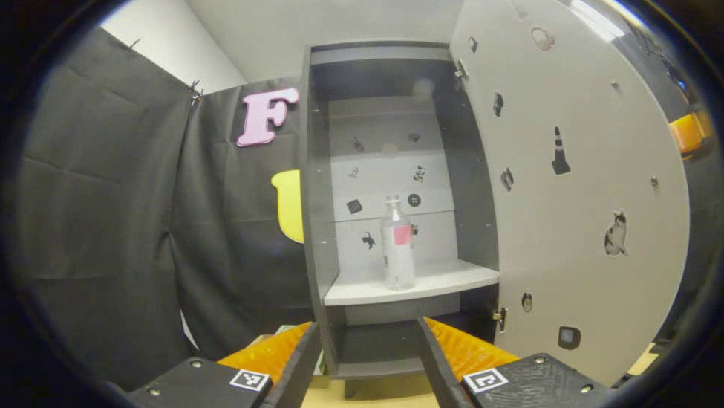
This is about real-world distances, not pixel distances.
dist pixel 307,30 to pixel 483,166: 241.1 centimetres
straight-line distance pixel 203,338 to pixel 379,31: 307.3 centimetres
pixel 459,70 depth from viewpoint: 45.1 centimetres
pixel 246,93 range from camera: 104.7 centimetres
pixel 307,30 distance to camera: 173.0 centimetres
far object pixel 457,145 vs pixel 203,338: pixel 203,338
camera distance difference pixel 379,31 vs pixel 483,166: 133.2 centimetres
